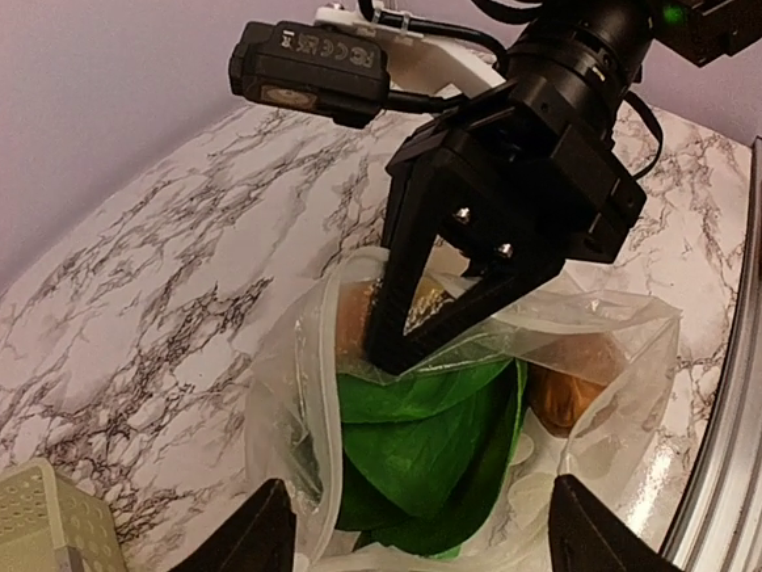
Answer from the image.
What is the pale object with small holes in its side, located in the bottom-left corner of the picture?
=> A perforated plastic basket
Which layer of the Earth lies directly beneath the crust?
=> The mantle
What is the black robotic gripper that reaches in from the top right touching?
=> It is touching a translucent plastic bag.
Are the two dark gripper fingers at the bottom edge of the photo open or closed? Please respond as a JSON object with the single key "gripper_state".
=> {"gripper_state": "open"}
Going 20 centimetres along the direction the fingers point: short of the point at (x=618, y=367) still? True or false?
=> false
